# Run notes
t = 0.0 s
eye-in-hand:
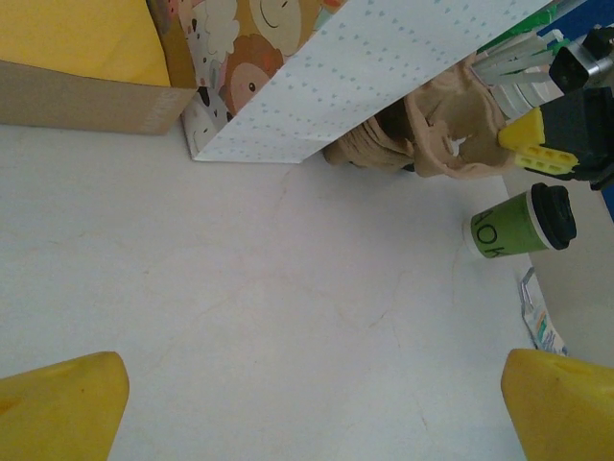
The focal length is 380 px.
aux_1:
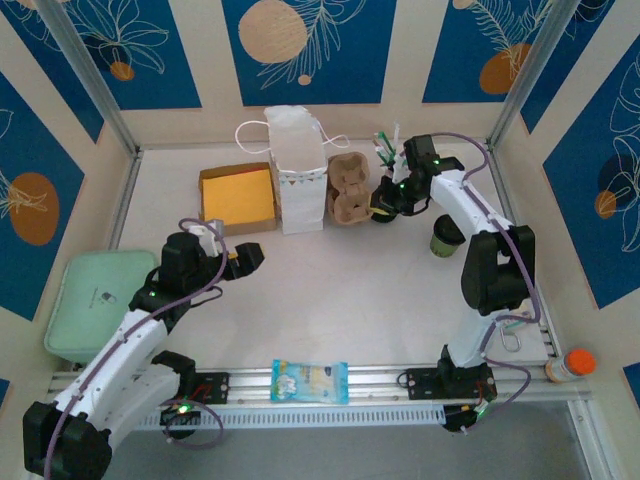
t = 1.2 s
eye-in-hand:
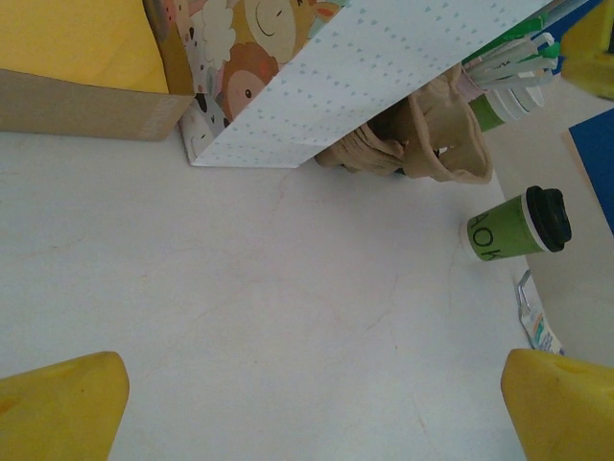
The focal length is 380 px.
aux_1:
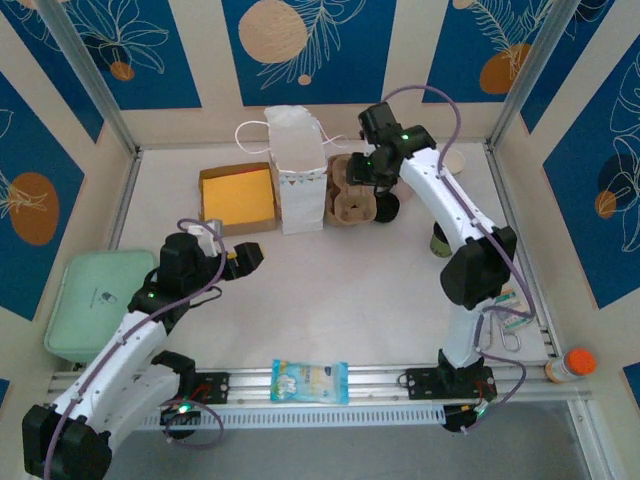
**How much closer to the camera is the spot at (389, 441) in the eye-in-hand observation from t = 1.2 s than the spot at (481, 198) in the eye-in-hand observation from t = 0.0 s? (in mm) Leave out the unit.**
293

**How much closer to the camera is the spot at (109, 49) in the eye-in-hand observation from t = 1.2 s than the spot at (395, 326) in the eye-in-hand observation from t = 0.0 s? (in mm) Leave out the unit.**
125

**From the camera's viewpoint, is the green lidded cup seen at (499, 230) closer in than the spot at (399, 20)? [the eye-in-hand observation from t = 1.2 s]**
No.

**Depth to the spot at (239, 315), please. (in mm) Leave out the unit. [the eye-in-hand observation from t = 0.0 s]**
271

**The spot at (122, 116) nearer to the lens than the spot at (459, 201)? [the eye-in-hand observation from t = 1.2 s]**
Yes.

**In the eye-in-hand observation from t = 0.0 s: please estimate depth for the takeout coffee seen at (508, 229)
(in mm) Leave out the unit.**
487

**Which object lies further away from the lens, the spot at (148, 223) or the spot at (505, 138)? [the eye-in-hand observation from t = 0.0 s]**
spot at (505, 138)

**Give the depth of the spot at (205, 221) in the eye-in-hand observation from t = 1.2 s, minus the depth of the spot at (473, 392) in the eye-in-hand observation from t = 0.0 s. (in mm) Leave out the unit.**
-148

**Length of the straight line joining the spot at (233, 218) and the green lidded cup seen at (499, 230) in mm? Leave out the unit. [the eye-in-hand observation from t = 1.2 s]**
370

